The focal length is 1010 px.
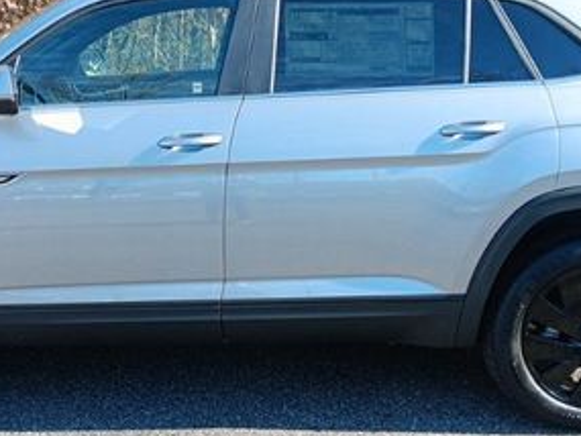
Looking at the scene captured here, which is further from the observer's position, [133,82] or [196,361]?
[196,361]

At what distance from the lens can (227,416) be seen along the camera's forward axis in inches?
163

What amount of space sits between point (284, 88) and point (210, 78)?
0.29 m

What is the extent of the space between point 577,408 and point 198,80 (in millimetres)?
1996

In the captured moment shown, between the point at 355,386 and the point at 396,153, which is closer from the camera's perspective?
the point at 396,153

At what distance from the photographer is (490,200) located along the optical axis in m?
3.90

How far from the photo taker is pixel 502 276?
13.5ft

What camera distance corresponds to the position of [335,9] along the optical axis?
4.02 metres

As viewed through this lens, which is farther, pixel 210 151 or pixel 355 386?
pixel 355 386

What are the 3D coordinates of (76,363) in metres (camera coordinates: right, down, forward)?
(-1.02, 0.69, 4.69)

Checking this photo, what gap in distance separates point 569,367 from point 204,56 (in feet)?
6.26

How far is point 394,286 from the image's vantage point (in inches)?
157

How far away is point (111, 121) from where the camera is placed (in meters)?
3.78

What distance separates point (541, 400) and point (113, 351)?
2024 mm

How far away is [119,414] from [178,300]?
23.9 inches

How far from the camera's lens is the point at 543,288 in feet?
13.2

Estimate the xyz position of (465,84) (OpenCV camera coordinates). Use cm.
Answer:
(67, -51, 396)

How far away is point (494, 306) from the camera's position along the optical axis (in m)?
4.12

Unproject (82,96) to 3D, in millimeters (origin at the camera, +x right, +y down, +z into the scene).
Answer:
(-812, -474, 3889)

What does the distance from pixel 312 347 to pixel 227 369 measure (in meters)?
0.52

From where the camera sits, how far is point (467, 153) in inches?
152
